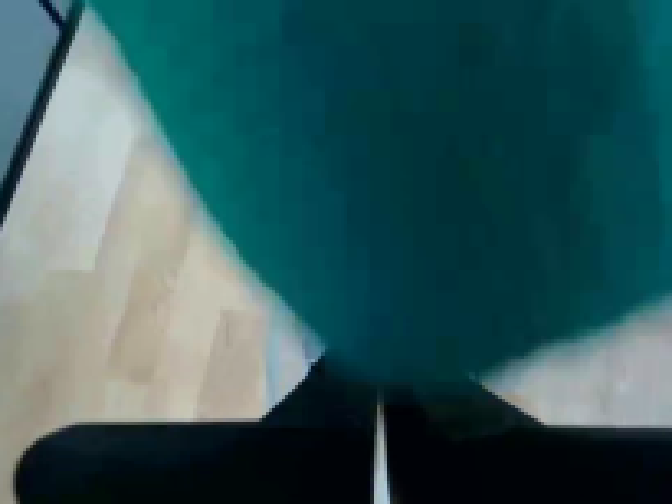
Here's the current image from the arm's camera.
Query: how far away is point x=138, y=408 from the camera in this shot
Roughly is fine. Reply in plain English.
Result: In camera coordinates, point x=138, y=408 has a depth of 13 inches.
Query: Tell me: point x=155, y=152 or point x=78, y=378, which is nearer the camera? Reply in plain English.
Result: Depth-wise, of point x=155, y=152 and point x=78, y=378, the nearer is point x=78, y=378.
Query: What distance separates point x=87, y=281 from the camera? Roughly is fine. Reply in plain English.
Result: The camera sees point x=87, y=281 at a depth of 15 inches.
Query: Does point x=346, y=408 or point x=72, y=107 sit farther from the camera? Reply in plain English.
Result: Of point x=346, y=408 and point x=72, y=107, the one with the larger depth is point x=72, y=107.
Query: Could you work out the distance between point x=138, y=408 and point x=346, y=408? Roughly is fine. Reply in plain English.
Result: The straight-line distance between point x=138, y=408 and point x=346, y=408 is 12 inches.
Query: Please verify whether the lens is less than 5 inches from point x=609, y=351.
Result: No
